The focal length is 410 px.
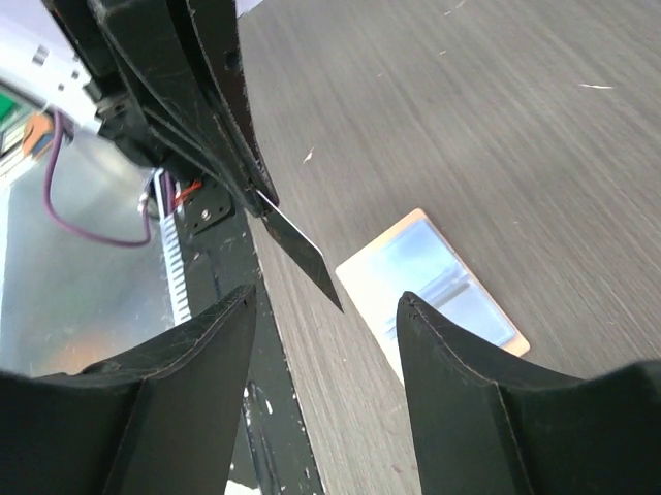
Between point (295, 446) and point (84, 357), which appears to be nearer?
point (295, 446)

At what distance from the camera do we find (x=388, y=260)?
384 mm

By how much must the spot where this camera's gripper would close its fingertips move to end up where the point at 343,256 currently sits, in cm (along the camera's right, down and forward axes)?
(1.4, -0.9, 26.4)

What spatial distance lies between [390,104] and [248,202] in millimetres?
294

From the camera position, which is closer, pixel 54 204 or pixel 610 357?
pixel 610 357

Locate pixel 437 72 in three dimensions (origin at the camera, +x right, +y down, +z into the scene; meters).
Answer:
(0.114, -0.190, 0.437)

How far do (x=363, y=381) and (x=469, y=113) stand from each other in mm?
280

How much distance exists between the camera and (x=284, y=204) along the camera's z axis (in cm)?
46.7

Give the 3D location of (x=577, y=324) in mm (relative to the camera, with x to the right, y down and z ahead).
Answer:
(188, 59, 307)

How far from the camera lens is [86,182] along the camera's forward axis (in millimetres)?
654

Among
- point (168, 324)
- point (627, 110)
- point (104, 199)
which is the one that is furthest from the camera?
point (104, 199)

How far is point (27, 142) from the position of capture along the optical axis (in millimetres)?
759

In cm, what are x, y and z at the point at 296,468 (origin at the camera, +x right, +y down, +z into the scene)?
(-3.2, 20.0, 36.2)

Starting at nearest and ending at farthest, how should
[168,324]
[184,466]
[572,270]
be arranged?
[184,466]
[572,270]
[168,324]

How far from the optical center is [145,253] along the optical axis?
53.6 centimetres

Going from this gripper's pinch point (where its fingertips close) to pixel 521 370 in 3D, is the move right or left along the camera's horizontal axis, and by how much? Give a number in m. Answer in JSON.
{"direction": "right", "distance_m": 0.037}

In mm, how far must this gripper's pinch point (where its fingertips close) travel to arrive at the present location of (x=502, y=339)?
226

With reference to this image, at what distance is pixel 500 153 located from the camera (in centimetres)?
37.7

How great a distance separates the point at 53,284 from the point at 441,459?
2.227 feet

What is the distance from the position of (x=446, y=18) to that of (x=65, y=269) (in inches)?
24.49

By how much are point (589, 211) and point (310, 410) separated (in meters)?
0.297

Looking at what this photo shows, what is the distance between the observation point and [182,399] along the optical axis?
0.076 metres

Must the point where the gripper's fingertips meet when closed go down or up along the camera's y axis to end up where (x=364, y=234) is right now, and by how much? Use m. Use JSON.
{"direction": "up", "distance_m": 0.031}

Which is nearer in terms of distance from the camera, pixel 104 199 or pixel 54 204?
pixel 104 199

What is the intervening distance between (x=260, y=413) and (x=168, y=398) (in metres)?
0.354

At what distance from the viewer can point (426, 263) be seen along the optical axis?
0.366m

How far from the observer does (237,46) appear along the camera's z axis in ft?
0.556
